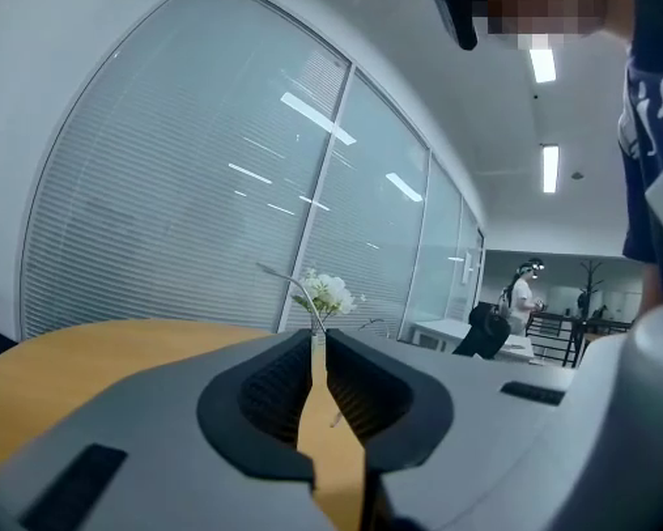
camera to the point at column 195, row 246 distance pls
Looks like 63 cm.
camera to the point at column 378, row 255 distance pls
Looks like 126 cm.
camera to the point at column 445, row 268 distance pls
Looks like 210 cm.
